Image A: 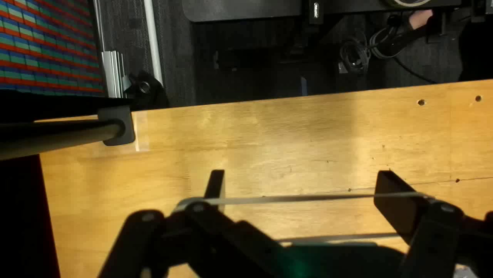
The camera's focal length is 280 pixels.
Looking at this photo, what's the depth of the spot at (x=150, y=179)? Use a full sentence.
The depth at the spot at (x=150, y=179) is 42.4 centimeters.

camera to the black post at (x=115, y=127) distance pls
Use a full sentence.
Along the camera's viewing axis, the black post at (x=115, y=127) is 38.7 centimeters out.

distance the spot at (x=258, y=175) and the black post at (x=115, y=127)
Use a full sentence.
The estimated distance from the black post at (x=115, y=127) to the spot at (x=258, y=175) is 21.1 centimeters.

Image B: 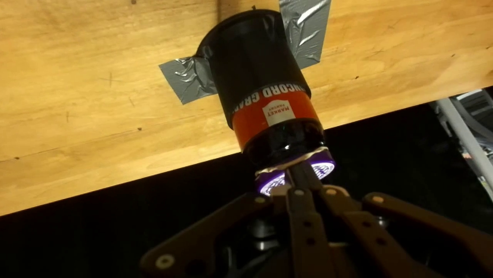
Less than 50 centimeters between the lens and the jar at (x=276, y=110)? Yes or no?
Yes.

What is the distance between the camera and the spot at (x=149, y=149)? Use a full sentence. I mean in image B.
The estimated depth of the spot at (x=149, y=149) from the camera is 38.4 centimeters.

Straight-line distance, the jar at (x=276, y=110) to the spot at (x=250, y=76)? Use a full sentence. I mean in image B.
Measured in 3D, the distance from the jar at (x=276, y=110) to the spot at (x=250, y=76) is 3.6 centimeters.

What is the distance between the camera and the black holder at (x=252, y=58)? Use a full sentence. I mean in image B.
Along the camera's viewing axis, the black holder at (x=252, y=58) is 22.6 centimeters out.

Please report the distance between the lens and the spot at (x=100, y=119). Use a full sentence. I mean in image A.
The image puts the spot at (x=100, y=119) at a depth of 39.7 centimeters.

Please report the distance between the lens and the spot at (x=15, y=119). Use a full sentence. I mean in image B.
Measured from the camera, the spot at (x=15, y=119) is 26.0 centimeters away.

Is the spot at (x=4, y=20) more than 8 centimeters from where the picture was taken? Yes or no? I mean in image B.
Yes.

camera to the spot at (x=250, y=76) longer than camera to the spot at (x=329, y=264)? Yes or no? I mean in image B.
Yes.

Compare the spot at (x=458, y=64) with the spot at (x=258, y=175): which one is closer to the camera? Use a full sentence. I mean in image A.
Depth-wise, of the spot at (x=458, y=64) and the spot at (x=258, y=175), the nearer is the spot at (x=258, y=175).

